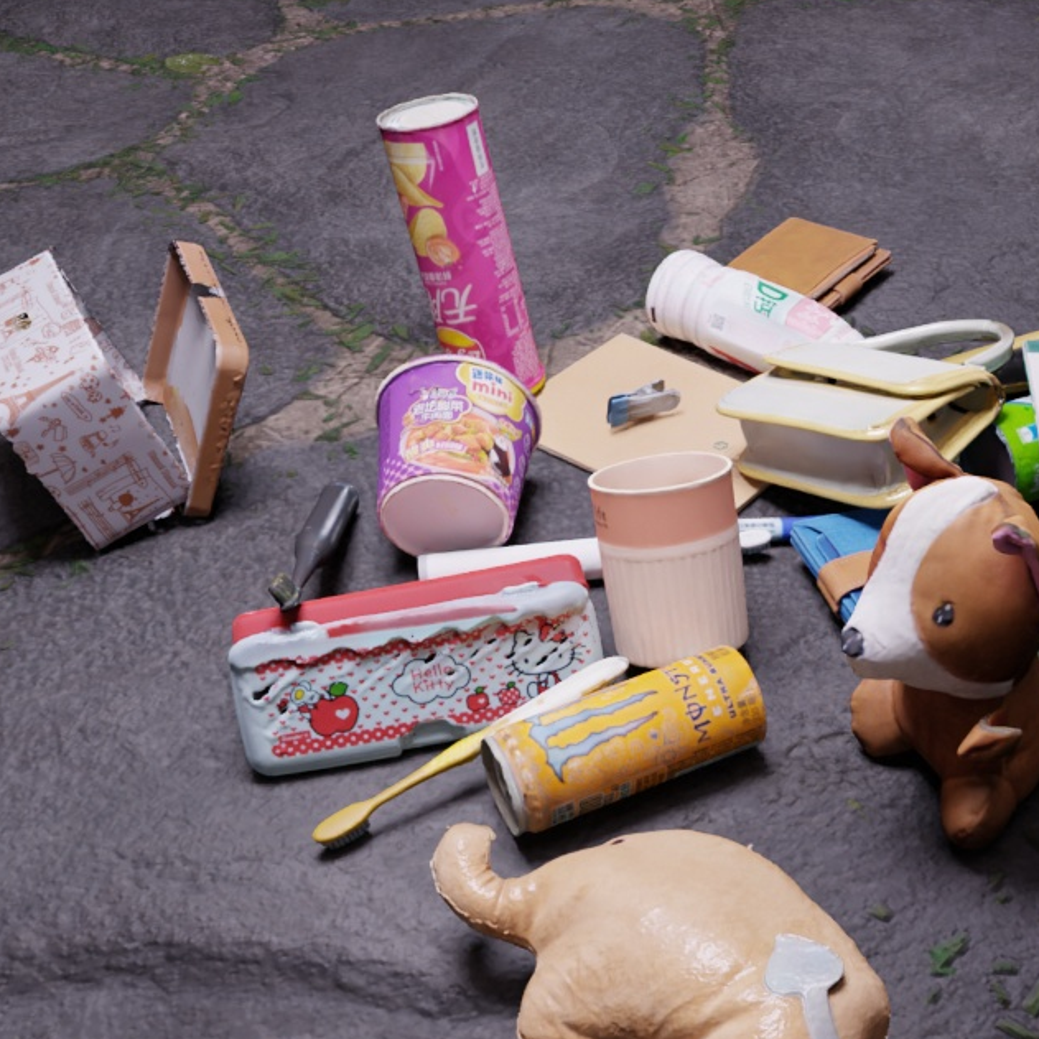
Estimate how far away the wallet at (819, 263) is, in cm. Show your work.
Edge pixels: (727, 264), (890, 255)
Actual span parallel to the image plane ≈ 13.1 cm
Span in pixels = √((890 − 727)² + (264 − 255)²) = 163 px
Focal length ≈ 1510 px
Distance = focal length × actual span ÷ span in pixels = 1510 × 13.1 ÷ 163 = 121.4 cm
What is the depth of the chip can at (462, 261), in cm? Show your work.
Edge pixels: (452, 93), (527, 389)
Actual span parallel to the image plane ≈ 21.5 cm
Span in pixels = √((527 − 452)² + (389 − 93)²) = 305 px
Distance = focal length × actual span ÷ span in pixels = 1510 × 21.5 ÷ 305 = 106.4 cm
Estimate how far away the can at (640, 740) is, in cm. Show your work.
Edge pixels: (491, 791), (759, 688)
Actual span parallel to the image plane ≈ 15.3 cm
Span in pixels = √((759 − 491)² + (791 − 688)²) = 287 px
Distance = focal length × actual span ÷ span in pixels = 1510 × 15.3 ÷ 287 = 80.5 cm
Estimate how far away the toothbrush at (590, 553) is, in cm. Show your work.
Edge pixels: (417, 577), (772, 540)
Actual span parallel to the image plane ≈ 22.4 cm
Span in pixels = √((772 − 417)² + (577 − 540)²) = 357 px
Distance = focal length × actual span ÷ span in pixels = 1510 × 22.4 ÷ 357 = 94.7 cm
